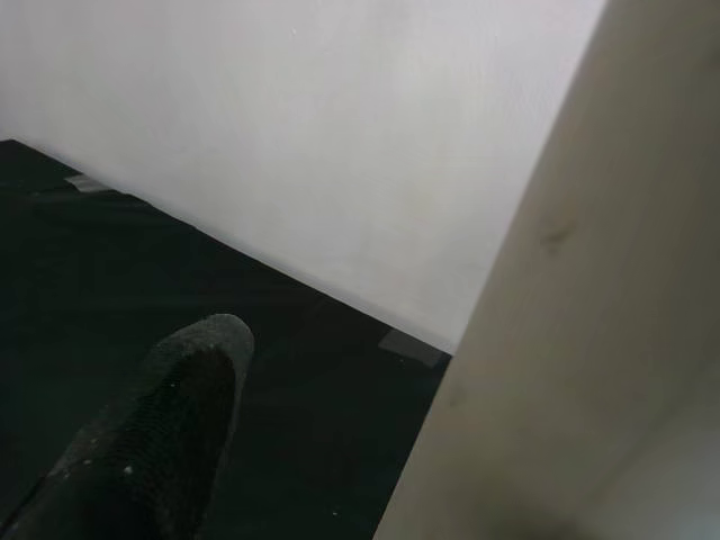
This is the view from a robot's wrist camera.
The distance between the lens and point column 398, row 125 is 412 mm.
Out of point column 137, row 439 and point column 306, row 81, the one further from the camera is point column 306, row 81.
From where the picture was taken, point column 474, row 62 is about 366 mm away.
Comparing point column 161, row 452 and point column 461, row 74, the smaller distance from the camera belongs to point column 161, row 452.
The Euclidean distance from point column 398, row 125 to point column 161, row 452 measures 385 mm.
The z-distance from the camera to point column 378, row 231 is 458 mm.
